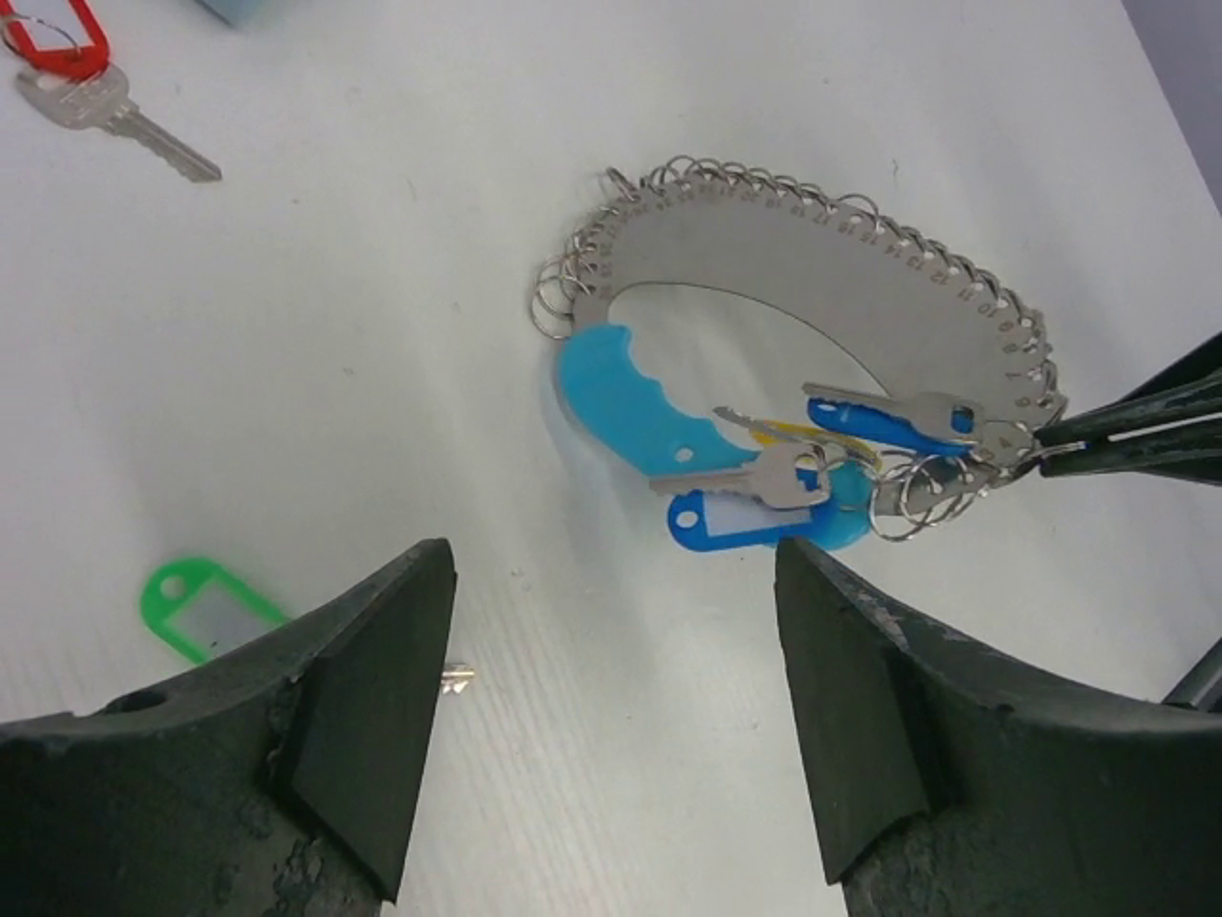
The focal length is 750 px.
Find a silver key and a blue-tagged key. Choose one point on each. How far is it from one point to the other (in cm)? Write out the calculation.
Silver key: pixel (766, 478), depth ~ 21.3 cm
Blue-tagged key: pixel (930, 421), depth ~ 21.1 cm
Gap in the image plane ~ 4.9 cm
Depth gap = 21.3 - 21.1 = 0.2 cm
Total distance = sqrt(gap in the image plane**2 + depth gap**2) = sqrt(4.9**2 + 0.2**2) = 4.9 cm
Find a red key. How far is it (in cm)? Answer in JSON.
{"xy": [58, 37], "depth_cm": 21.0}
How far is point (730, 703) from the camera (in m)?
0.260
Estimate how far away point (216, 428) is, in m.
0.206
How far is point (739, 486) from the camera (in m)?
0.216
